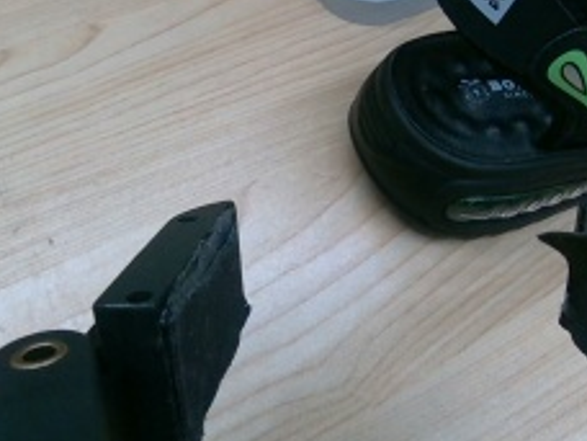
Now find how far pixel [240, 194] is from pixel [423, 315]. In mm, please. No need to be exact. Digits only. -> 73
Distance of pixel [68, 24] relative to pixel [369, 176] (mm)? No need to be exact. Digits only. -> 136
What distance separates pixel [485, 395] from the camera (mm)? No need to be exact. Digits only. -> 156
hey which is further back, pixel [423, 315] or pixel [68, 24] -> pixel [68, 24]
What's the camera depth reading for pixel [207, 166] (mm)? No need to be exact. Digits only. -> 199
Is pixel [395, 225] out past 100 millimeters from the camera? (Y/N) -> Y
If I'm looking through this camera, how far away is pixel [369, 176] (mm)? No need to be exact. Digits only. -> 186
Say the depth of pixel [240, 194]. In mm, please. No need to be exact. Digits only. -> 193
